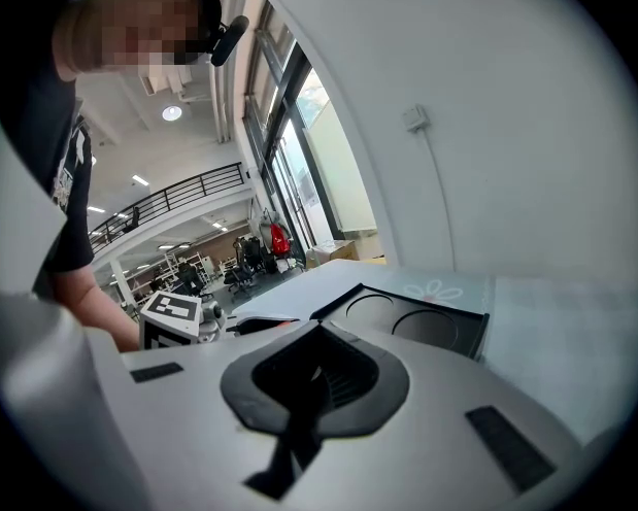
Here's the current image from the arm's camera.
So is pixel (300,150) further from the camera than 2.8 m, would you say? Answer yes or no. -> no
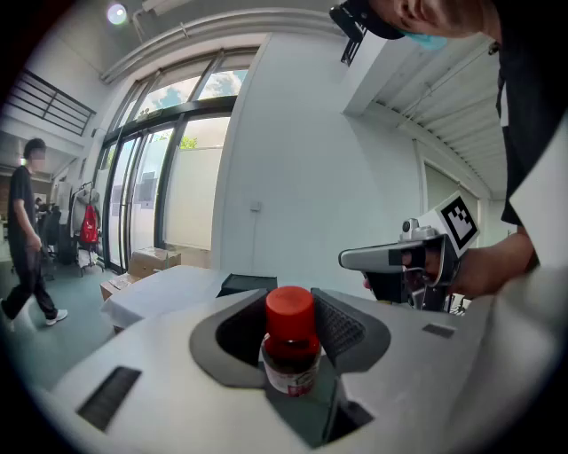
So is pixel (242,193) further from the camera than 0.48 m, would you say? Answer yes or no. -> yes
